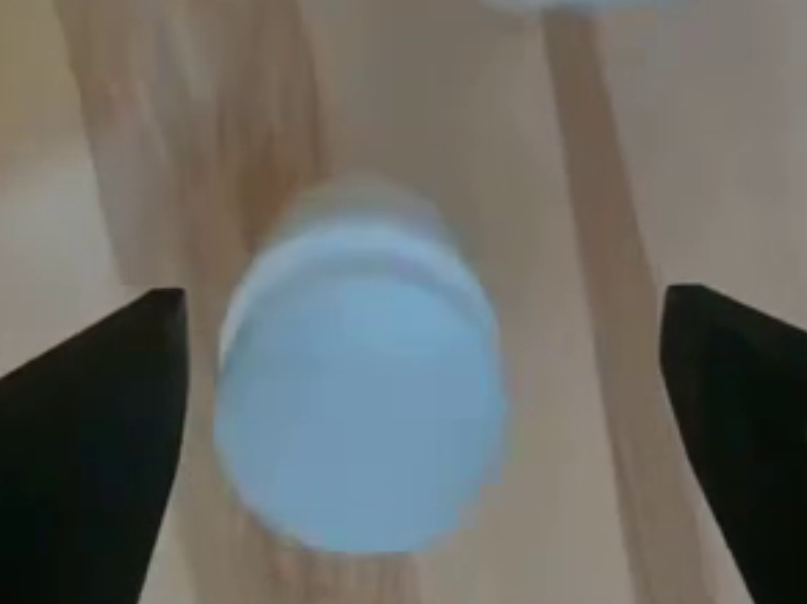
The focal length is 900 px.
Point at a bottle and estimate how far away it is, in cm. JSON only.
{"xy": [361, 400], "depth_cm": 11.1}
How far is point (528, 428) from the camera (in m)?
0.188
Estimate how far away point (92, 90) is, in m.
0.177
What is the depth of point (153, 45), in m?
0.176
